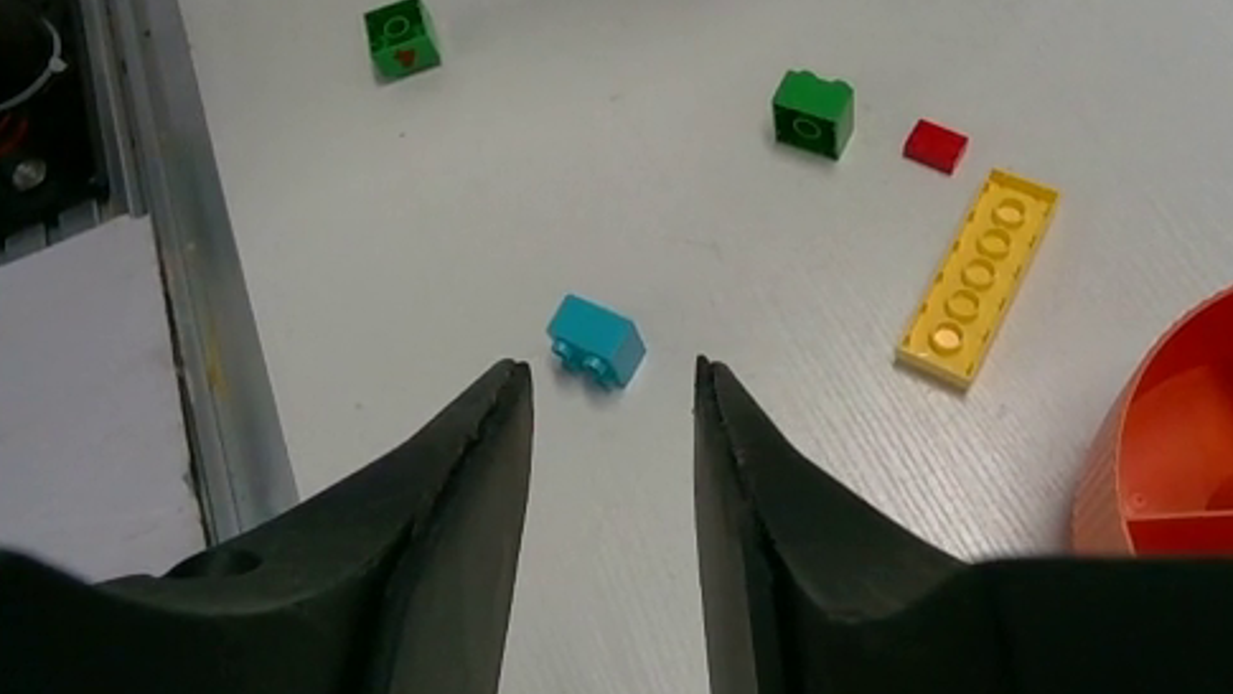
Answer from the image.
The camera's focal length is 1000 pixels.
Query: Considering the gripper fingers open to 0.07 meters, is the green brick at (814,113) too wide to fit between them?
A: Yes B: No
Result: B: No
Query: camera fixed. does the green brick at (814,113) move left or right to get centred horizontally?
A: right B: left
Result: B: left
